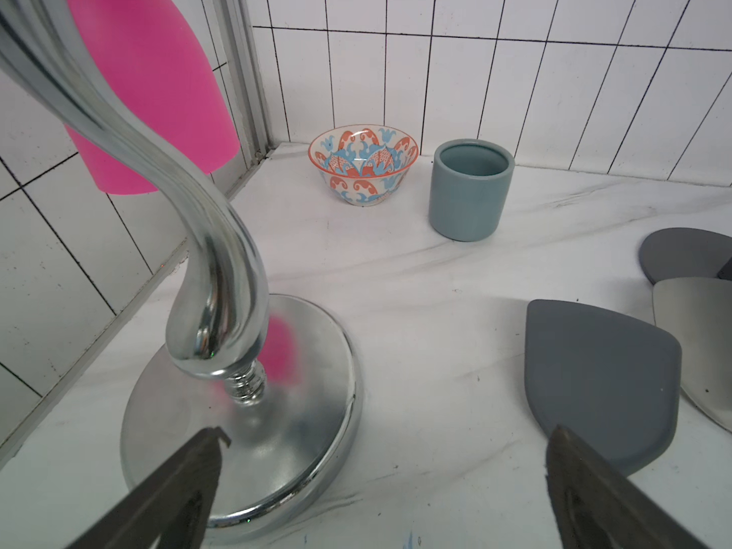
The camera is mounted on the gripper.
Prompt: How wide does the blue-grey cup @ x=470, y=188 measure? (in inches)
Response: 2.7 inches

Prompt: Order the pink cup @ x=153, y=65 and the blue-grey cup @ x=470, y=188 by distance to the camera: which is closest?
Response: the pink cup

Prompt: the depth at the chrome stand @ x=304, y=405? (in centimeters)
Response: 20.4 centimeters

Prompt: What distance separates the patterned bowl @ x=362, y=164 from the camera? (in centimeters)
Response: 41.1 centimeters

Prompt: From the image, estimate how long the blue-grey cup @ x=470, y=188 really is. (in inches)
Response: 3.8 inches

